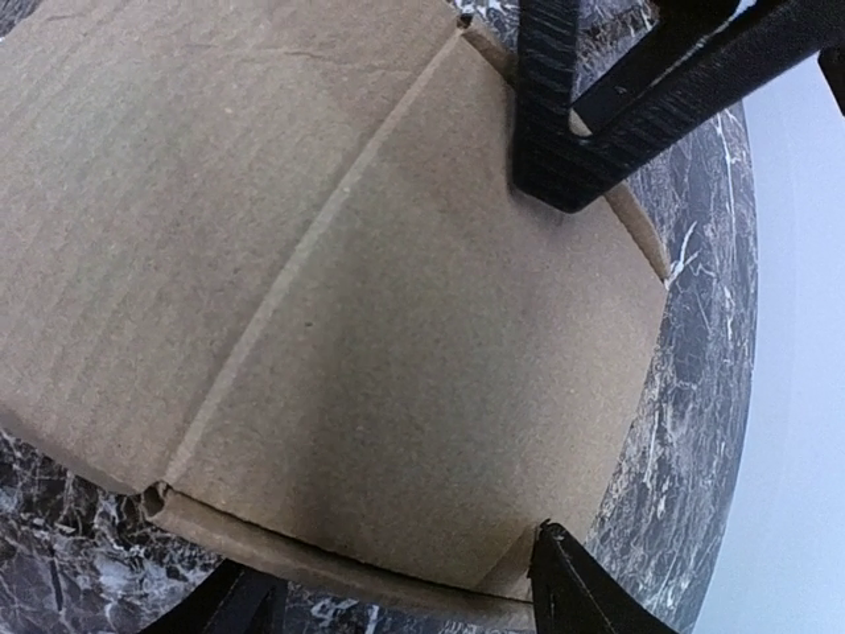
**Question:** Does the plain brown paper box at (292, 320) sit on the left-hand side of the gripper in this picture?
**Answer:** Yes.

